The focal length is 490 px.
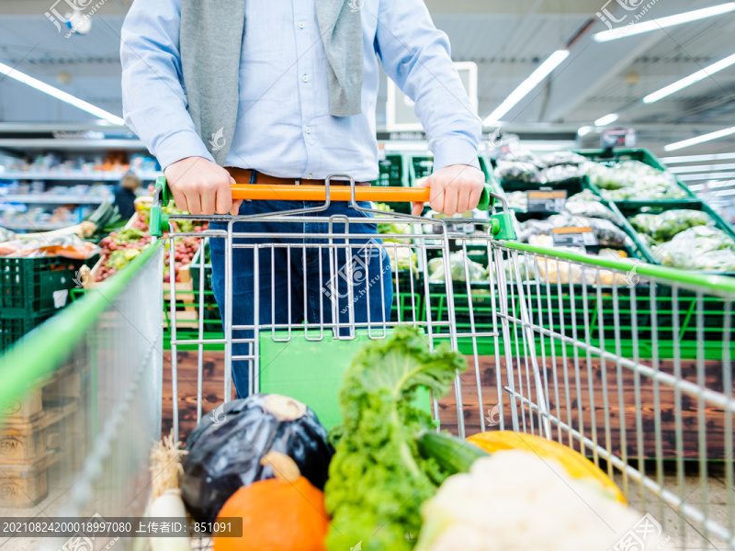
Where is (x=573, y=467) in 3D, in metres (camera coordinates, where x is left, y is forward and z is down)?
(-0.31, 0.73, 0.29)

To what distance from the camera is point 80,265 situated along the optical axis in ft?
10.3

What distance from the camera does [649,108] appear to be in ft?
47.3

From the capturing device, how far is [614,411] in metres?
2.50

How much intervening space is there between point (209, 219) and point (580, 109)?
1557 cm

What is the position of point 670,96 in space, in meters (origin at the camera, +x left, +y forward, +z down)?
(-7.94, 12.94, -4.69)

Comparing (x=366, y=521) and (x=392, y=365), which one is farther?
(x=392, y=365)

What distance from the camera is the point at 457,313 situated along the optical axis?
249 centimetres

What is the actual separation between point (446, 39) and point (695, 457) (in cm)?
263

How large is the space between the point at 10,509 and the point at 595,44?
38.8ft

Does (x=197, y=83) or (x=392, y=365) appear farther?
(x=197, y=83)

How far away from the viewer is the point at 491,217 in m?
1.24

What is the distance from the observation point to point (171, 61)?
48.8 inches

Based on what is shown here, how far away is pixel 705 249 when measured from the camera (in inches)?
111

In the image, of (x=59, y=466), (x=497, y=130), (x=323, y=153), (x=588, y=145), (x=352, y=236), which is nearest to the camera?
(x=59, y=466)

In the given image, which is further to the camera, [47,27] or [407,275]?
[47,27]

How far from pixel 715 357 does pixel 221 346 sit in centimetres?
257

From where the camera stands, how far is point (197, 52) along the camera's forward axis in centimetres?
126

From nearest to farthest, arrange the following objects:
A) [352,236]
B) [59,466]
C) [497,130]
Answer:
[59,466]
[352,236]
[497,130]

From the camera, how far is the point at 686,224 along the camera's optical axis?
127 inches

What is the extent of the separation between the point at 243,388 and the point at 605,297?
1.79 meters

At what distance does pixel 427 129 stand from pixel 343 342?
651 mm

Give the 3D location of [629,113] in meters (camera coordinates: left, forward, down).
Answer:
(-7.94, 14.91, -4.91)
